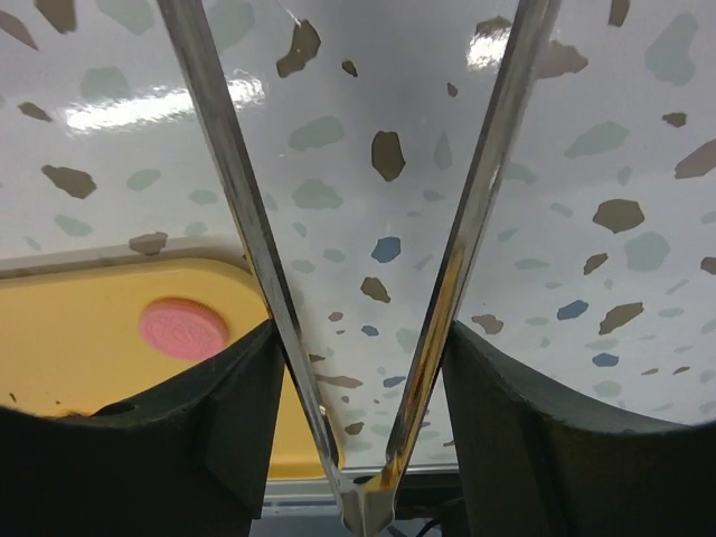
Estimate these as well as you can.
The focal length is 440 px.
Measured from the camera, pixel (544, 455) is 7 cm away.
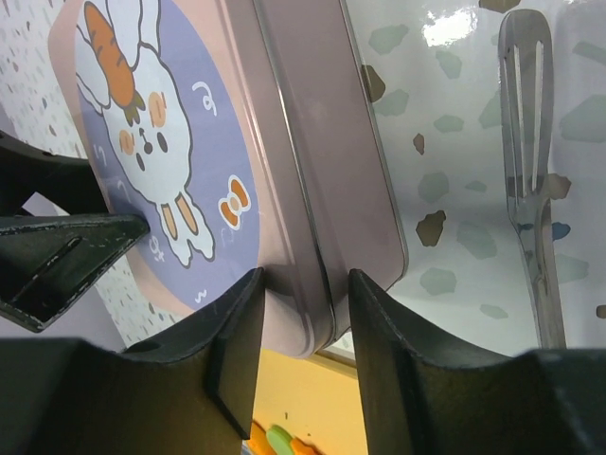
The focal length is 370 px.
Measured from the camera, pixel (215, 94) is 13 cm away.
